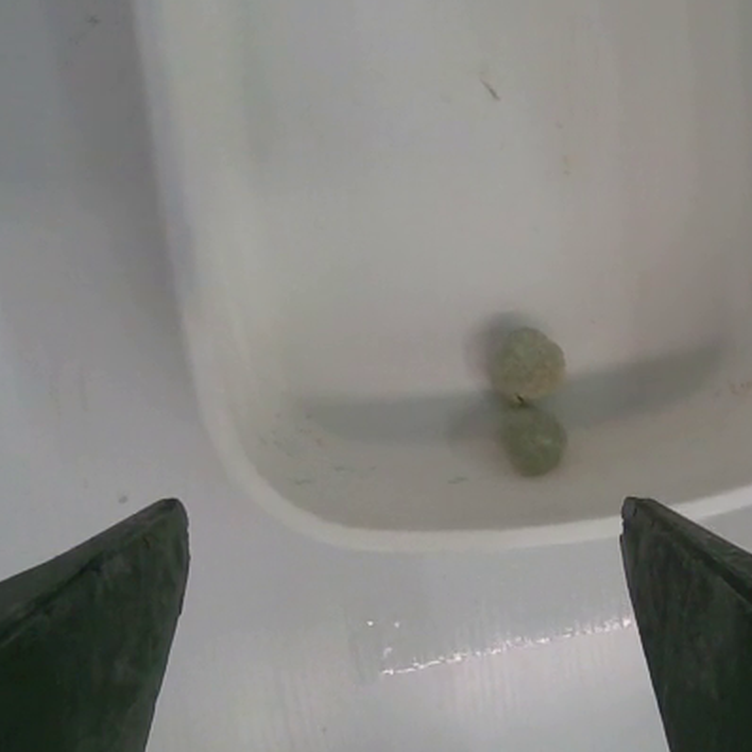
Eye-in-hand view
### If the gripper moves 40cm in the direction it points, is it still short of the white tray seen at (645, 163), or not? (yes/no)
no

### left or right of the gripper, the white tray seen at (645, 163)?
I'd say right.

